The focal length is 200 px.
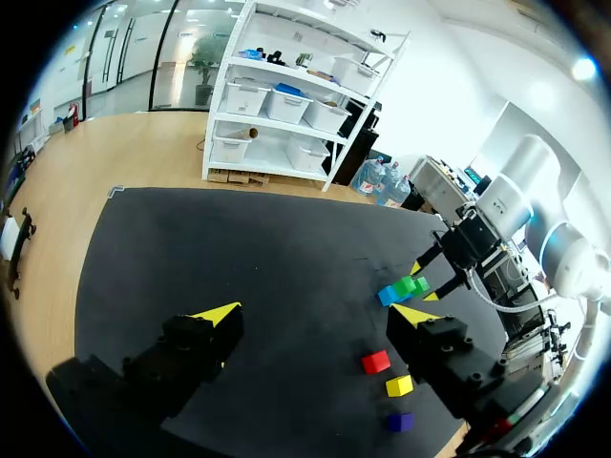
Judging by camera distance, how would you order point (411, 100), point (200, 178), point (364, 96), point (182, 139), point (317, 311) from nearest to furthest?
point (317, 311) < point (364, 96) < point (200, 178) < point (182, 139) < point (411, 100)

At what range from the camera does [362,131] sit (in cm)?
164.2

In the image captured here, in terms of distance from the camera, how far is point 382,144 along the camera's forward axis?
2254 millimetres

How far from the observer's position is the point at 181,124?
5.982 feet

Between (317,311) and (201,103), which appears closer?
(317,311)

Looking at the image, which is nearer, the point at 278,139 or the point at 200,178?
the point at 200,178

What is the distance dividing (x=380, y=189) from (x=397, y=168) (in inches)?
13.24

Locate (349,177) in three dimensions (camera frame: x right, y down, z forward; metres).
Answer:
(0.375, -0.588, 2.062)

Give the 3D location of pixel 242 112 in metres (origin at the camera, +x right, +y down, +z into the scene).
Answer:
(-0.482, -0.816, 1.115)

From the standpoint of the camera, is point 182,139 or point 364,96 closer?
point 364,96

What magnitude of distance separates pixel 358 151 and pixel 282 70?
107.1 cm

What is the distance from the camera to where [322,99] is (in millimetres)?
1478

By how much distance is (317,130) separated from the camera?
1.41 m

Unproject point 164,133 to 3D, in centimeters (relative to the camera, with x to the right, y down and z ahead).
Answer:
(-170.3, -113.9, 159.7)

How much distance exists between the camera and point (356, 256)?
1.380ft

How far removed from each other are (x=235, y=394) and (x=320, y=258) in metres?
0.28

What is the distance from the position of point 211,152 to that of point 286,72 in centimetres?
80.6

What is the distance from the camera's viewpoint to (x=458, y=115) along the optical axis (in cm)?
195.7

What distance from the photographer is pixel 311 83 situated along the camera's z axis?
141.3 centimetres

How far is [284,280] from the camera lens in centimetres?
31.5

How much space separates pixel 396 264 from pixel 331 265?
188mm

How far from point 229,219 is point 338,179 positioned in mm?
1825

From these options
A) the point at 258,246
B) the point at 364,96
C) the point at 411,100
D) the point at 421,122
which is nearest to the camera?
the point at 258,246
